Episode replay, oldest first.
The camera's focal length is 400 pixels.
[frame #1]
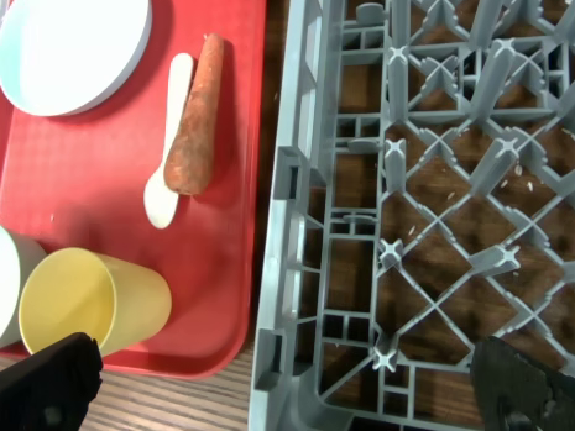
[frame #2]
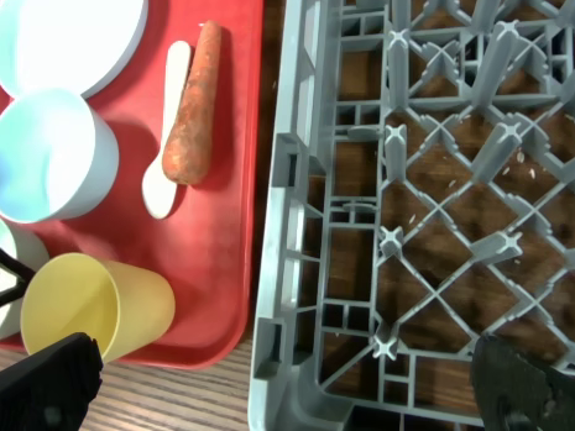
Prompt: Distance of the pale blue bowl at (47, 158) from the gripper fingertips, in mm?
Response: 370 millimetres.

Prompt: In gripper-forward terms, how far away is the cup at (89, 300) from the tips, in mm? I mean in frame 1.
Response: 171 millimetres.

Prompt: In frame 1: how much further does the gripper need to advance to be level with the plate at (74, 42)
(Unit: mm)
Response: 369 millimetres.

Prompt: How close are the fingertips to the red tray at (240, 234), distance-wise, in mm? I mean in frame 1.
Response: 226 millimetres.

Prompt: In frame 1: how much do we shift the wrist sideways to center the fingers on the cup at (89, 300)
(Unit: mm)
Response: Left by 146 millimetres.

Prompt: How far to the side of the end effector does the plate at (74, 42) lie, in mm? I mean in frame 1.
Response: Left by 217 millimetres.

